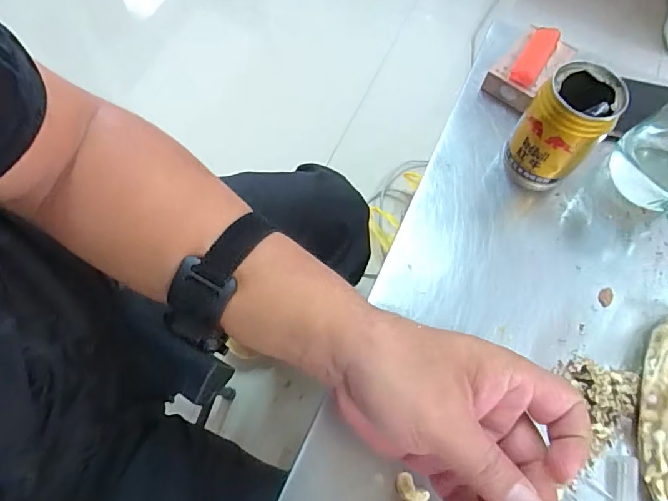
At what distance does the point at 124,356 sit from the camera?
1.203 ft

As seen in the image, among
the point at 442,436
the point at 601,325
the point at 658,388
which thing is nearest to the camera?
the point at 442,436

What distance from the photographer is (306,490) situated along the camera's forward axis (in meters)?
0.317

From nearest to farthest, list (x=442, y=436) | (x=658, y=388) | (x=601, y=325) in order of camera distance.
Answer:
(x=442, y=436)
(x=658, y=388)
(x=601, y=325)

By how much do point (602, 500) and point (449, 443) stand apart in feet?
0.629

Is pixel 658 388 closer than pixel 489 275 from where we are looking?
Yes

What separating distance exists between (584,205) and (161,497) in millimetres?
441

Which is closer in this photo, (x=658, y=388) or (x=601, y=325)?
(x=658, y=388)

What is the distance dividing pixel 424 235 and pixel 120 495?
318 mm

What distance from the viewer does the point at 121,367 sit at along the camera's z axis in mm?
362

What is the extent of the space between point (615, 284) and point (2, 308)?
1.452 feet

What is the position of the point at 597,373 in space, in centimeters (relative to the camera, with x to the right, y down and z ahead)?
(20.1, 9.4, 35.6)

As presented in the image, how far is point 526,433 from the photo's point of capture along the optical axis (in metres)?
0.254

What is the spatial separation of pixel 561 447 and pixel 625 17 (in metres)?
1.785

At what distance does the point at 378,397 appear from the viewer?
234mm

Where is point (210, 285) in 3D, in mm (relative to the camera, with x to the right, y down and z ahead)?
(-71, 20, 271)

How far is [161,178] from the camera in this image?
27.3 cm

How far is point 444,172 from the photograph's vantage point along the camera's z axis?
42.6 cm

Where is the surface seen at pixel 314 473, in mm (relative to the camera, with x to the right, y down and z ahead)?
(-13, 154, 321)

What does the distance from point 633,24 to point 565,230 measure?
1.550 metres

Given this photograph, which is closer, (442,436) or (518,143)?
(442,436)

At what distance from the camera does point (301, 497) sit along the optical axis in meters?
0.315

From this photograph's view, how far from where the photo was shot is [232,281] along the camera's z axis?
10.69 inches
